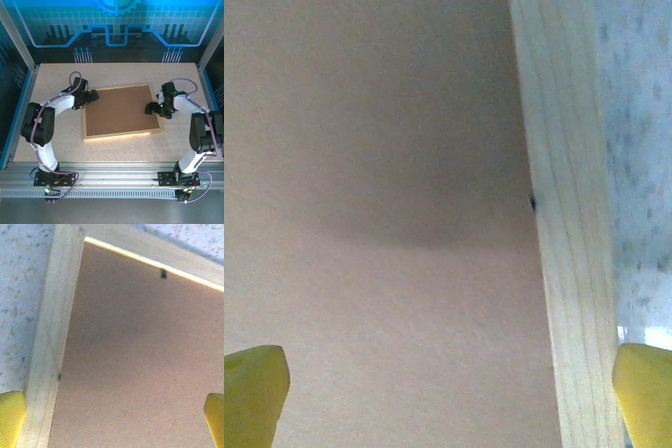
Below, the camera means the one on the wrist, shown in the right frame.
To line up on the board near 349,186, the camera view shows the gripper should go up.
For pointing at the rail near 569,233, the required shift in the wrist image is up.
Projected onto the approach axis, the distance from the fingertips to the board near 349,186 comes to 2.2 inches.
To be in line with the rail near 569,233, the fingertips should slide 1.4 inches right.
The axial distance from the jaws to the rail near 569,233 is 1.1 inches.
